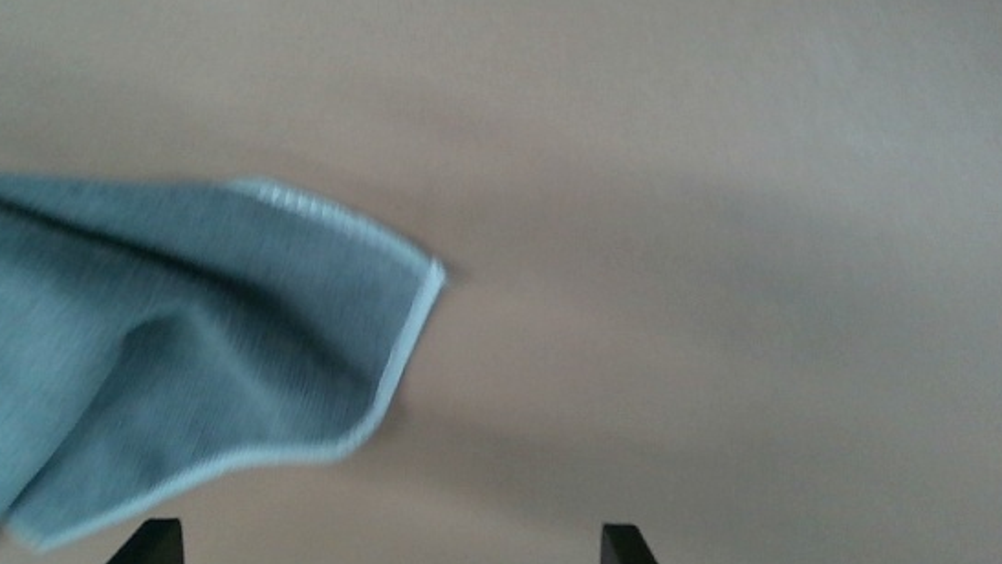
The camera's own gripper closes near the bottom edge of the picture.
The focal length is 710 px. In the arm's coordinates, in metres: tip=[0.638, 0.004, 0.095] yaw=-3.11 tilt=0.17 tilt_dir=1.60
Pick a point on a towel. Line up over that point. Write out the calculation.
Towel: at (81, 348)
Where the gripper would land: (412, 369)
Offset right in the picture ≈ -0.100 m
Offset up in the picture ≈ 0.022 m
Picture right, in the arm's axes = (cos(yaw), sin(yaw)) = (cos(-3.11), sin(-3.11)) = (-1.000, -0.032)
Picture up, in the arm's axes = (-sin(yaw), cos(yaw)) = (0.032, -1.000)
Move = offset right · picture right + offset up · picture up = -0.100 · (-1.000, -0.032) + 0.022 · (0.032, -1.000) = (0.101, -0.019) m
Target = tip + move = (0.638, 0.004) + (0.101, -0.019) = (0.739, -0.015) m
Distance to move = √(0.101² + (-0.019)²) = 0.103 m
Lined up before moving (within 0.02 m)? 0.103 ≥ 0.02, so no
